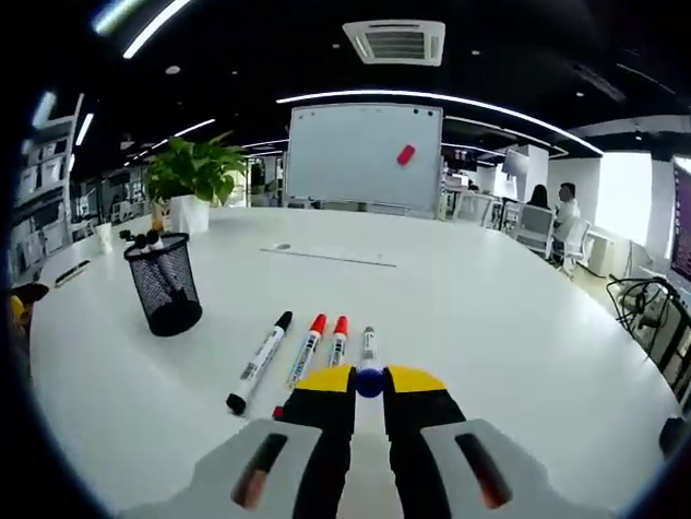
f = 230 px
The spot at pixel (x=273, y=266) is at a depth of 40.0 centimeters.
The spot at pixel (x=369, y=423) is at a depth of 13.2 centimeters.
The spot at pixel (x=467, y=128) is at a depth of 444.6 centimeters.
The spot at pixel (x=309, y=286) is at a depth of 33.2 centimeters.
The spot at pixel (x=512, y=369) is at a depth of 16.1 centimeters.
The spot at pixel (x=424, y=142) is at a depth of 105.5 centimeters.
